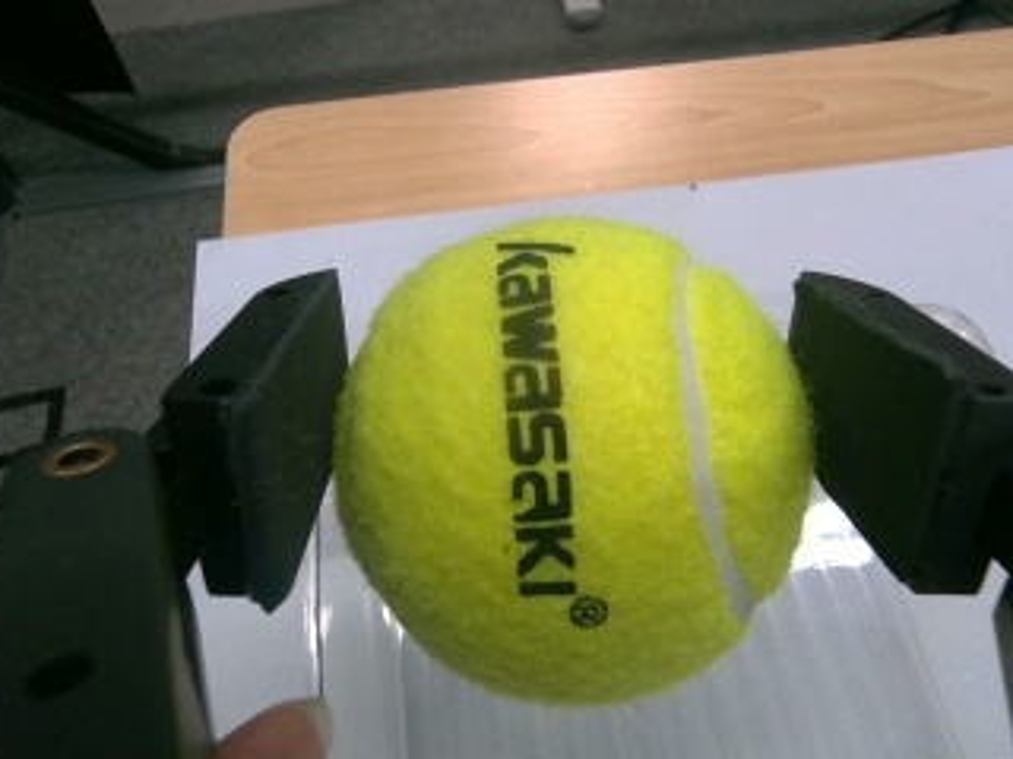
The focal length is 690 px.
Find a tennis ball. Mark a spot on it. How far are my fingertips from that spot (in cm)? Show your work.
Where the fingertips would meet: at (552, 350), depth ≈ 10.8 cm
Tennis ball: at (574, 419), depth ≈ 6.4 cm
Forward = object depth - fingertip depth = 6.4 - 10.8 = -4.4 cm
Right of the fingertips ≈ 0.0 cm
Down from the fingertips ≈ 0.8 cm
Total distance = √(forward² + right² + down²) = √((-4.4)² + 0.0² + 0.8²) = 4.5 cm
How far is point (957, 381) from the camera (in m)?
0.075
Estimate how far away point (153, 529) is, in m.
0.063
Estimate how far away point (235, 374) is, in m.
0.077
